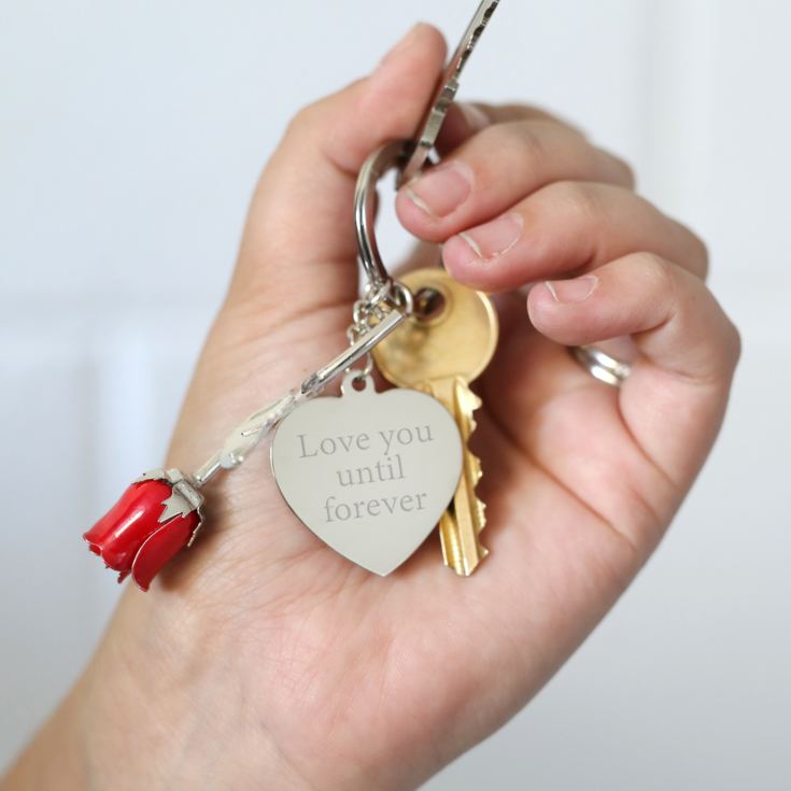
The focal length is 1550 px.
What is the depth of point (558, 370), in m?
0.291
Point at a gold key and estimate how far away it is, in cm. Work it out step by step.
Pixel: (447, 377)
Endpoints: (434, 269), (468, 573)
Size in the image = √((468 - 434)² + (573 - 269)²) = 306 px
Real size ≈ 5.4 cm
Depth = focal length · real size / size in the image = 1550 · 5.4 / 306 = 27.4 cm
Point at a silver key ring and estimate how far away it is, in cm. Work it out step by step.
Pixel: (369, 210)
Endpoints: (367, 287), (383, 145)
Size in the image = √((383 - 367)² + (287 - 145)²) = 143 px
Real size ≈ 2.4 cm
Depth = focal length · real size / size in the image = 1550 · 2.4 / 143 = 26.0 cm
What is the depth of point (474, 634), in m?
0.263
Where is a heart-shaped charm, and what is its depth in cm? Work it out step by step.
Pixel: (368, 470)
Endpoints: (278, 427), (446, 507)
Size in the image = √((446 - 278)² + (507 - 427)²) = 186 px
Real size ≈ 3.1 cm
Depth = focal length · real size / size in the image = 1550 · 3.1 / 186 = 25.8 cm
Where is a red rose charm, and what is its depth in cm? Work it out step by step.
Pixel: (147, 525)
Endpoints: (108, 567), (188, 482)
Size in the image = √((188 - 108)² + (567 - 482)²) = 117 px
Real size ≈ 1.9 cm
Depth = focal length · real size / size in the image = 1550 · 1.9 / 117 = 25.2 cm
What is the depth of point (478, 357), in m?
0.273
